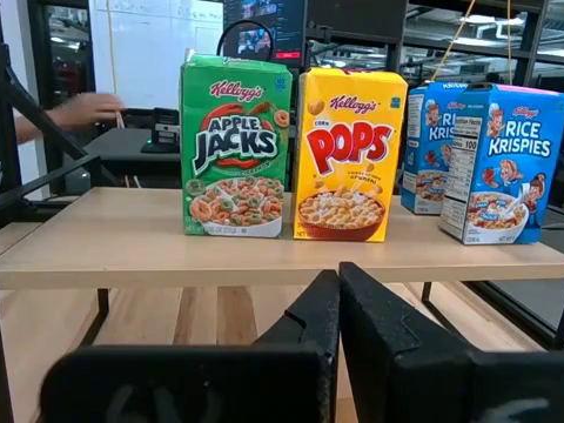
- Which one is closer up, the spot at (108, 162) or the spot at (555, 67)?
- the spot at (108, 162)
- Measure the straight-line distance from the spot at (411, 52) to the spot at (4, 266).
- about 164.9 inches
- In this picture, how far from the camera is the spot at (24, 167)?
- about 28.3 inches
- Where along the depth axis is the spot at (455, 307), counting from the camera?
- about 19.2 inches
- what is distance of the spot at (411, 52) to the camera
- about 148.6 inches
